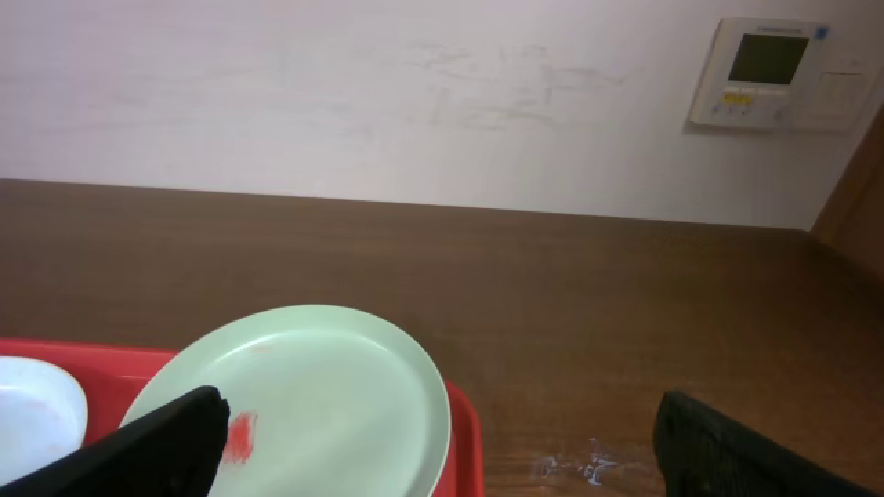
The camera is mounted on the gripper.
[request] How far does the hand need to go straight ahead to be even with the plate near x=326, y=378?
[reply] 0.17m in the pointing direction.
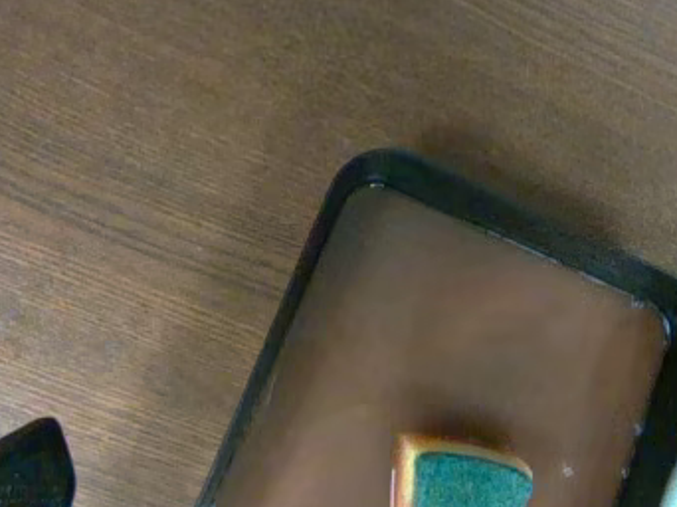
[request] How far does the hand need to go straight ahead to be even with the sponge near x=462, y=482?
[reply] 0.12m in the pointing direction.
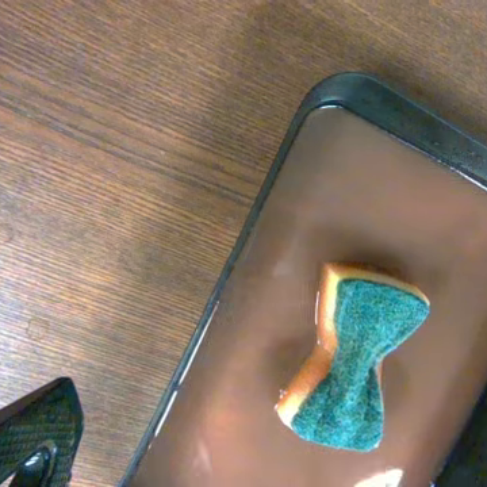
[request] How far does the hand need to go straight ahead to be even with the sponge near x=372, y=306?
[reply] 0.11m in the pointing direction.
